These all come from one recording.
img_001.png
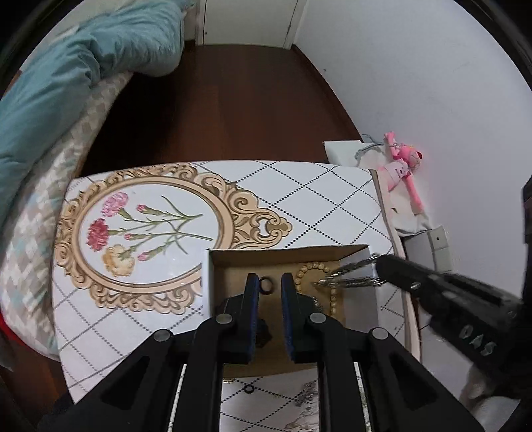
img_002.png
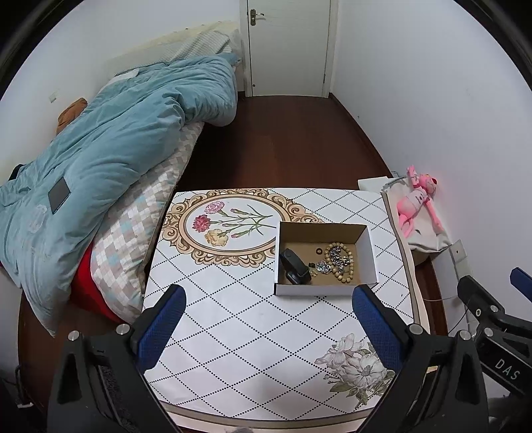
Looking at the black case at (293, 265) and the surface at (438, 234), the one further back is the surface at (438, 234).
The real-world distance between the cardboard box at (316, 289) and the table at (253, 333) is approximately 14 cm.
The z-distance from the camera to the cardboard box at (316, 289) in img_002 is 32 cm.
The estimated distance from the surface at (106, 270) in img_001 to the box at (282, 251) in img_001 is 23 cm.
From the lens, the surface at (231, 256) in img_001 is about 20 cm away.
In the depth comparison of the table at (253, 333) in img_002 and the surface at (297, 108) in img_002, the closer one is the table at (253, 333) in img_002.
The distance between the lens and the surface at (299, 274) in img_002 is 34 cm.
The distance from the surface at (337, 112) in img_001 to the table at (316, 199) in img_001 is 111 cm.
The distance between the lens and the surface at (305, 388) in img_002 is 27 cm.
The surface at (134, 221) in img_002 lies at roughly 44 cm from the camera.
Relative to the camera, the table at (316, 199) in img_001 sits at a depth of 31 cm.
